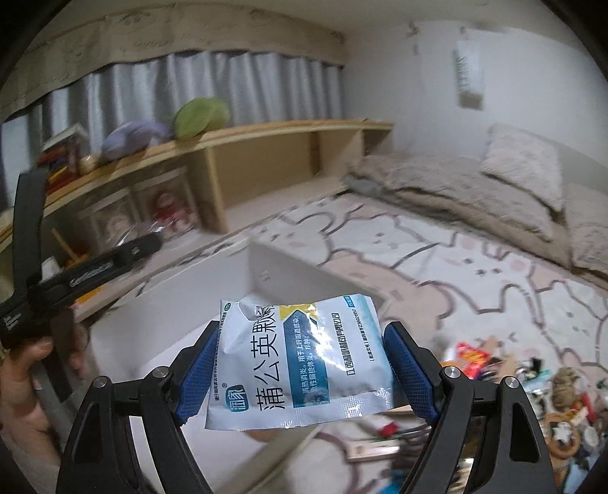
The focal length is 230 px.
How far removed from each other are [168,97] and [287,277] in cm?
78.5

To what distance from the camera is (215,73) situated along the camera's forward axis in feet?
2.132

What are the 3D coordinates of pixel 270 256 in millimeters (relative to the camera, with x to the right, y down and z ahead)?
(-58, -9, 386)

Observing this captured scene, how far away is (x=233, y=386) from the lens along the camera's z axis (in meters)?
0.084

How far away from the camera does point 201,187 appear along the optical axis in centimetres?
58.8

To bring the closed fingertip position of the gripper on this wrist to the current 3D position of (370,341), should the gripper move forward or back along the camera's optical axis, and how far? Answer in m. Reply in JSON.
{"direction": "back", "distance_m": 0.031}

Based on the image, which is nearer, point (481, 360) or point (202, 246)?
point (481, 360)

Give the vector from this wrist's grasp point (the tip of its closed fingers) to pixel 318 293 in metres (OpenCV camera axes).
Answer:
(0.017, 0.009, 0.216)

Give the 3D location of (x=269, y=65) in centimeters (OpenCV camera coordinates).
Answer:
(-16.4, -88.9, 77.7)

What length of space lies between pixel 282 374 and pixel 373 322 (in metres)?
0.049

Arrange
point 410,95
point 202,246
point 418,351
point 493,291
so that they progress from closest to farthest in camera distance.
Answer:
1. point 418,351
2. point 493,291
3. point 202,246
4. point 410,95

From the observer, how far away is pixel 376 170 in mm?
866

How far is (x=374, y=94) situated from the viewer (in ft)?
3.423

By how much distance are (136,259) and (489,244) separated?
797mm

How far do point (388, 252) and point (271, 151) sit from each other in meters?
0.667

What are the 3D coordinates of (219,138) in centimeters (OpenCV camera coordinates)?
(-22.0, -31.3, 50.7)

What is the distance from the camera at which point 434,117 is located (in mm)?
894

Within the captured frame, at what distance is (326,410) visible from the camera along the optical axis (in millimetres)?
79

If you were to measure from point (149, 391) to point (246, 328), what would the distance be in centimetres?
5.5

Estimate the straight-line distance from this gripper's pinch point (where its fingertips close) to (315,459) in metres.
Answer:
0.204

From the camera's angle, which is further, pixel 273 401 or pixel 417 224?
pixel 417 224

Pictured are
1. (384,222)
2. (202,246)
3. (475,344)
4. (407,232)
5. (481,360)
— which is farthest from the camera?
(384,222)

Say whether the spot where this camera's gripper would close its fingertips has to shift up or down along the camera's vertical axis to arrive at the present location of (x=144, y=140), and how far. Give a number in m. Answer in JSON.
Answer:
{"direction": "up", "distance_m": 0.292}

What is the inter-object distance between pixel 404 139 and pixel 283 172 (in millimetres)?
696

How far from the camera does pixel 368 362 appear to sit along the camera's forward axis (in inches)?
3.54

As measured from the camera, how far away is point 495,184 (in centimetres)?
61.1

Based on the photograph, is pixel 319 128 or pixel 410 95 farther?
pixel 410 95
